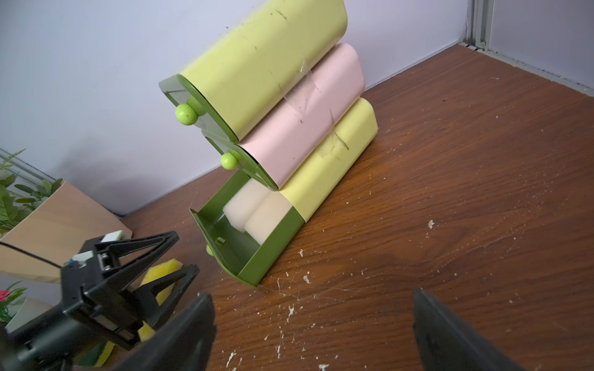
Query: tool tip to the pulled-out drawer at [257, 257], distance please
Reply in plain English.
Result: That's about 19.3 cm.
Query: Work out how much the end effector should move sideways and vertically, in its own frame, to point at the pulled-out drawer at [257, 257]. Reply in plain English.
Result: You'd move 6.3 cm left and 11.4 cm down.
